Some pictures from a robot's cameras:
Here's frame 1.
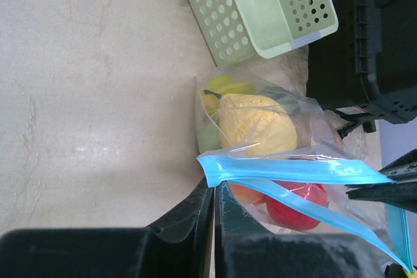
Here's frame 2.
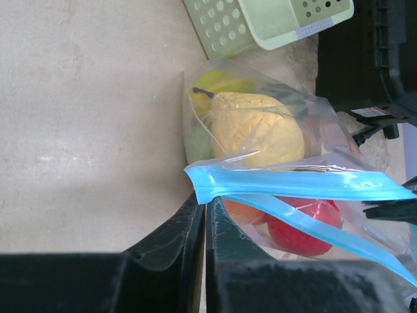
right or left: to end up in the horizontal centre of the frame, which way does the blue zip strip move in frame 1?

Left.

